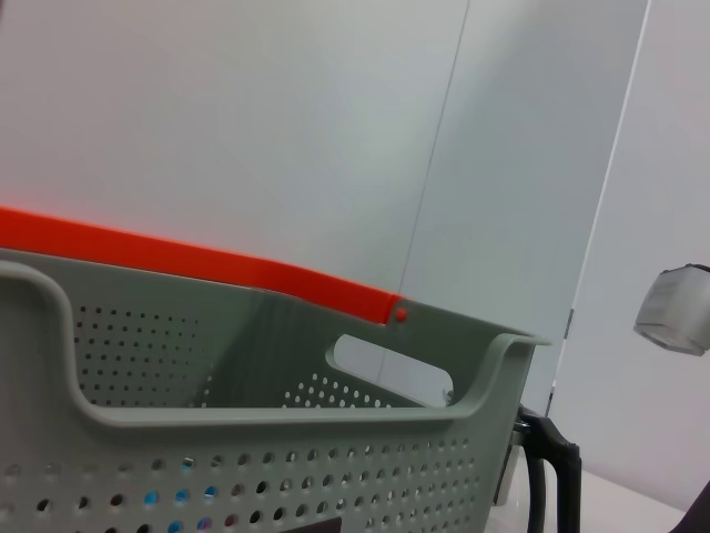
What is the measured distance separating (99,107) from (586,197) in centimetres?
68.1

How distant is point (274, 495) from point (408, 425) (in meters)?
0.066

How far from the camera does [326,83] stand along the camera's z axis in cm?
55.0

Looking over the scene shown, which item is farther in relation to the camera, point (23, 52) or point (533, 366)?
point (533, 366)

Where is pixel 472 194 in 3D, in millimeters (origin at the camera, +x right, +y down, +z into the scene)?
(133, -82, 725)

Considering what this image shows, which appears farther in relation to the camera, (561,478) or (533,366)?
(533,366)

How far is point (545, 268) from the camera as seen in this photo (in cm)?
87.3

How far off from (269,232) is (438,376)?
0.305 metres

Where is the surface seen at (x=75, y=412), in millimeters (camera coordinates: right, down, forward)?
(-72, 37, 179)

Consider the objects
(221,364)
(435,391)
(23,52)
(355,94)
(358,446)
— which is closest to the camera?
(358,446)

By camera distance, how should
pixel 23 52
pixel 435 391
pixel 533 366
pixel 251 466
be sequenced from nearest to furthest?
pixel 251 466 < pixel 23 52 < pixel 435 391 < pixel 533 366

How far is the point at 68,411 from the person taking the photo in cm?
17.9

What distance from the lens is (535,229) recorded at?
834 millimetres

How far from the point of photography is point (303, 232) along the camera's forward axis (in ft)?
1.854

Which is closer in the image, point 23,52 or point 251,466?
point 251,466

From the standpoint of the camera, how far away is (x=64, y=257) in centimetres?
42.2

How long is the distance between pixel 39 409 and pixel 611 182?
35.22 inches

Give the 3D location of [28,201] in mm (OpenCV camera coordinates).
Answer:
(-191, -42, 408)

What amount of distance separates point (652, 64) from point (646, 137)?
9.9 centimetres

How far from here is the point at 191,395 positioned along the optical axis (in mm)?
493

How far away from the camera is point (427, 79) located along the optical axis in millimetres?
635

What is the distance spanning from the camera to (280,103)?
1.710ft

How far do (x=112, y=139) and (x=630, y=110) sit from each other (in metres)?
0.744
